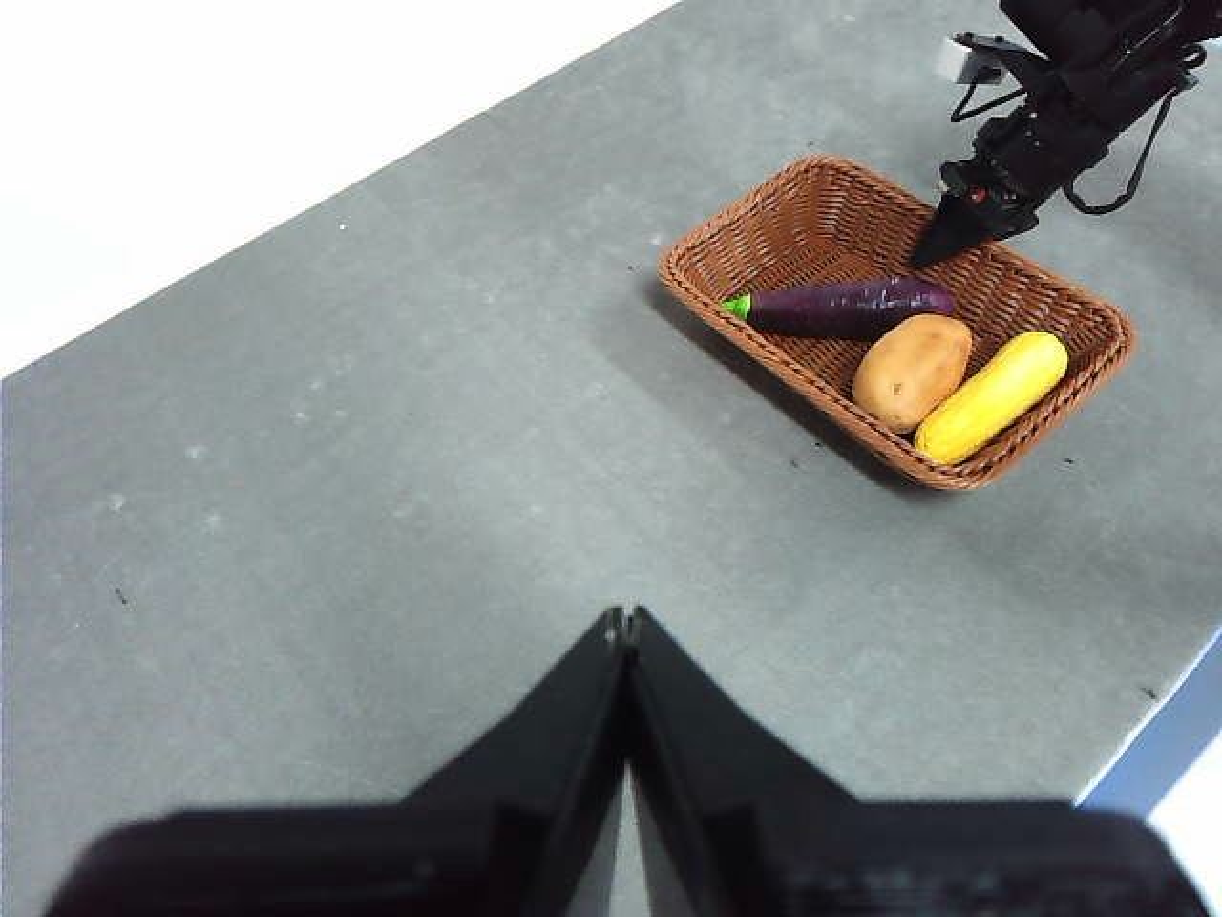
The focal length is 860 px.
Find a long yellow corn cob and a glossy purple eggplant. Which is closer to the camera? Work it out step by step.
Long yellow corn cob: at (991, 396), depth ≈ 55.0 cm
Glossy purple eggplant: at (850, 304), depth ≈ 62.8 cm
Compare the depths: 55.0 < 62.8
Closer: long yellow corn cob
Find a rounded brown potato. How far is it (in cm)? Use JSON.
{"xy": [911, 373], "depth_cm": 56.7}
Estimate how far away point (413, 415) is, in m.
0.67
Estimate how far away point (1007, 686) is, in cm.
50.9
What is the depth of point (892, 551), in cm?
56.5
